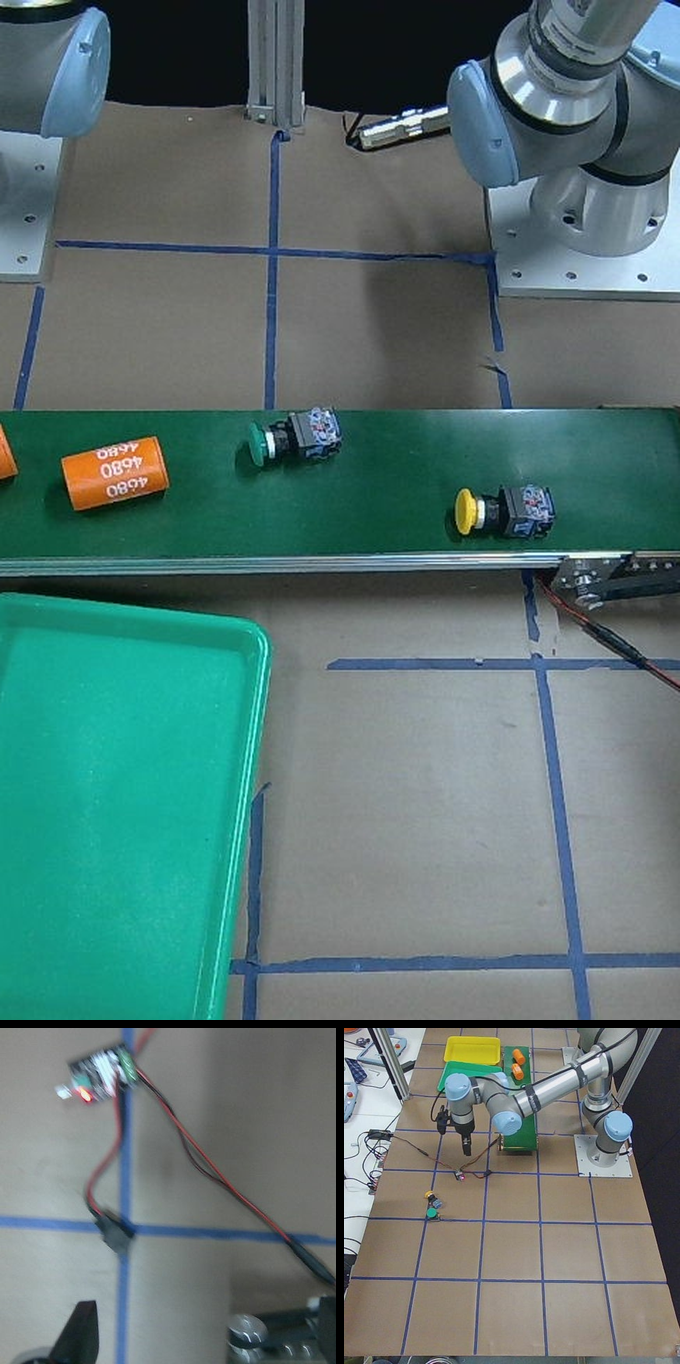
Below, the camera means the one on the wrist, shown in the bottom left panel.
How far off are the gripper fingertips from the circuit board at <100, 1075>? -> The fingertips are 207 millimeters from the circuit board at <100, 1075>.
